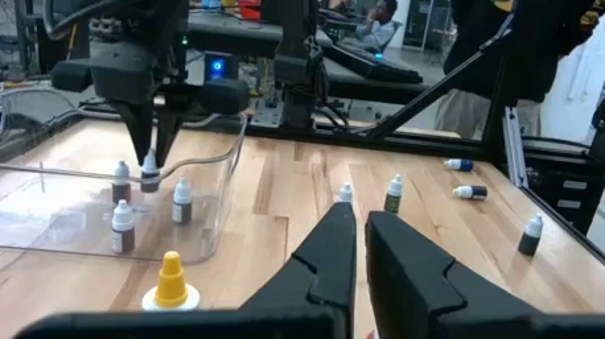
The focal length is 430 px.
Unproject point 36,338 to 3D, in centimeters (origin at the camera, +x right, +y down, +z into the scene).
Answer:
(-2.2, 1.4, 3.7)

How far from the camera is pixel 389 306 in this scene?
79mm

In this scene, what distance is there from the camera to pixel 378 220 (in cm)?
9.4

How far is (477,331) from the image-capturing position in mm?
47

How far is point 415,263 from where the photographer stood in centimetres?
7.3

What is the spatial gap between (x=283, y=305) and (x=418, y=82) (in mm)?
771

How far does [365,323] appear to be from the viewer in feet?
1.05

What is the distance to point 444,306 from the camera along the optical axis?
0.06 metres

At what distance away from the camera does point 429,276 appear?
0.07m

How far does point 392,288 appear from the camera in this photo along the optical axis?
77 millimetres

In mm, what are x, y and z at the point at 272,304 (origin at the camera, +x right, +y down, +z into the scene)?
(-4, 18, 59)

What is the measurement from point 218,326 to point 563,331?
0.093 ft

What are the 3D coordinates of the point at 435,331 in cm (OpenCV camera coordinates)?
(1.8, 2.2, 5.9)

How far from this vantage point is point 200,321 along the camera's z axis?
0.118 feet
